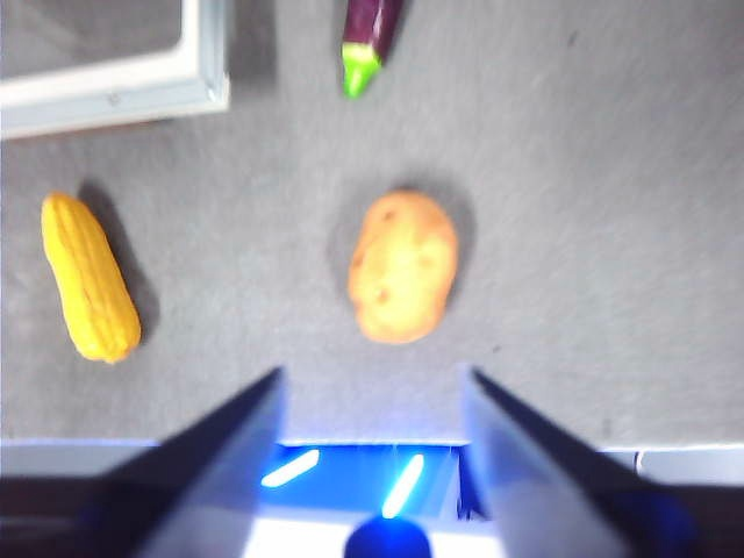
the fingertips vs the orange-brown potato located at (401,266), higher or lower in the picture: lower
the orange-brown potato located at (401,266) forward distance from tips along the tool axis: 16.4 centimeters
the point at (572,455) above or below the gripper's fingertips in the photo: below
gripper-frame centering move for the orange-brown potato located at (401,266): 1.2 centimeters right; 3.0 centimeters down
